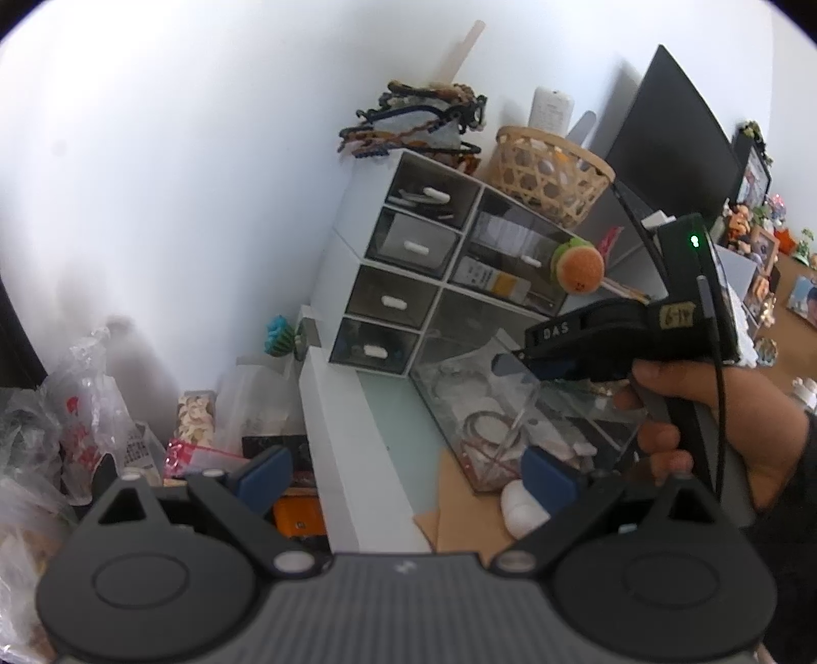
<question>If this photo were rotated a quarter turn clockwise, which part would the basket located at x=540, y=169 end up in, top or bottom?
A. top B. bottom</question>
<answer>B.</answer>
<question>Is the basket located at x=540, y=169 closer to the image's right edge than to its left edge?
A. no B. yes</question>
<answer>B.</answer>
